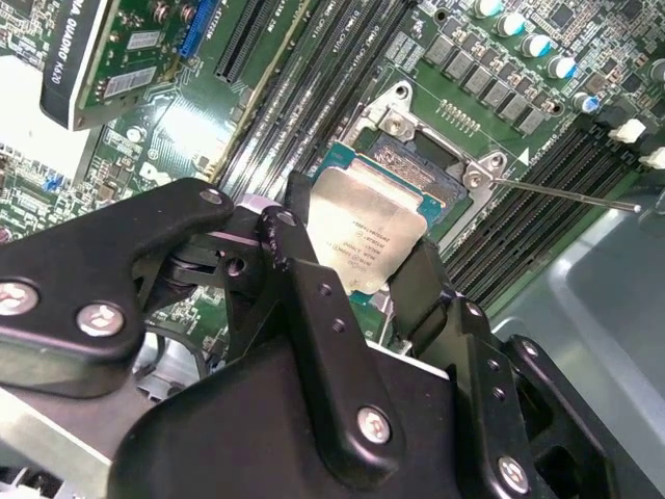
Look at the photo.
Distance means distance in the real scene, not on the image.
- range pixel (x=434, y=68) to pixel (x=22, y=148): 7.6 inches
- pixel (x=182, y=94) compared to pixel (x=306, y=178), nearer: pixel (x=306, y=178)
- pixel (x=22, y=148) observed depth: 7.6 inches
